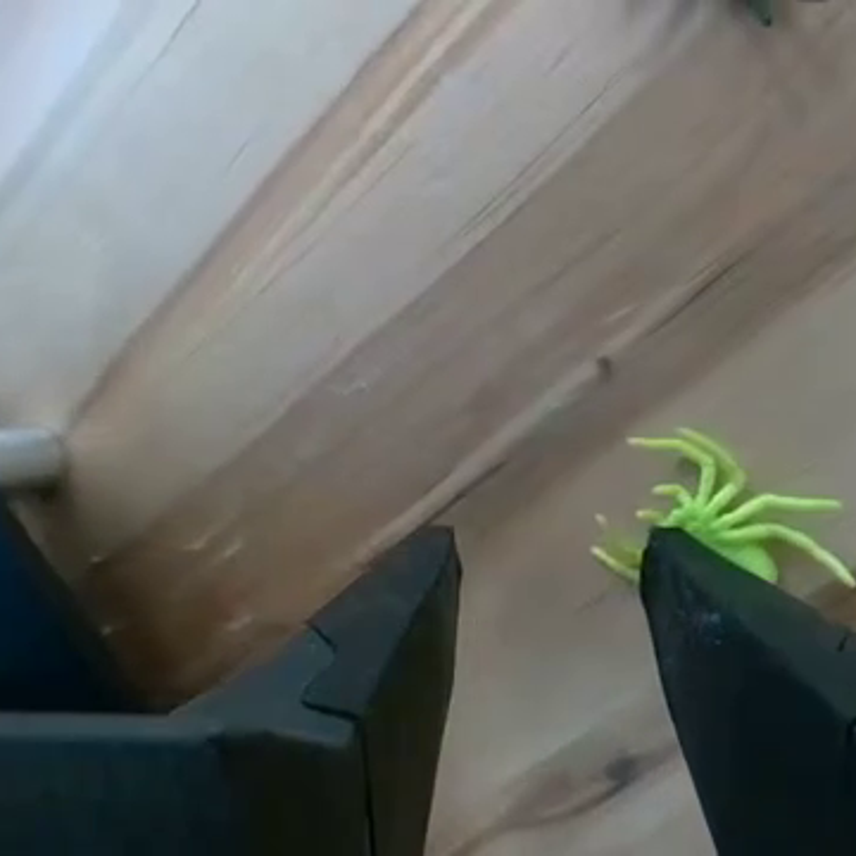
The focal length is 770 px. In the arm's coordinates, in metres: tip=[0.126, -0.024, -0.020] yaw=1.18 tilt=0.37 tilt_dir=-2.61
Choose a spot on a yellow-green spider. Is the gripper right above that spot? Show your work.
Yellow-green spider: pixel (719, 514)
Spot straight below the gripper: (569, 569)
Offset right in the picture ~ 0.020 m
Offset up in the picture ~ 0.009 m
Picture right, in the arm's axes = (cos(yaw), sin(yaw)) = (cos(1.18), sin(1.18)) = (0.381, 0.925)
Picture up, in the arm's axes = (-sin(yaw), cos(yaw)) = (-0.925, 0.381)
Move = offset right * picture right + offset up * picture up = 0.020 * (0.381, 0.925) + 0.009 * (-0.925, 0.381) = (-0.001, 0.022) m
New position = tip + move = (0.126, -0.024) + (-0.001, 0.022) = (0.125, -0.002) m
Length of the move = sqrt((-0.001)**2 + 0.022**2) = 0.022 m
Lined up (within 0.02 m)? 0.022 >= 0.02, so no
